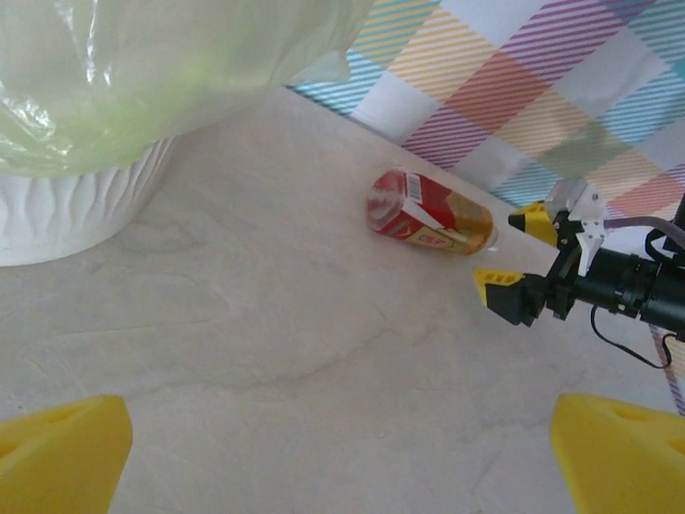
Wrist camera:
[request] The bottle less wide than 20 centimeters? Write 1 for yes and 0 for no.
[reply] 1
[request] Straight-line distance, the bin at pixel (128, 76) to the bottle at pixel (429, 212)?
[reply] 33.4 centimeters
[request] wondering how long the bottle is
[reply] 15.8 centimeters
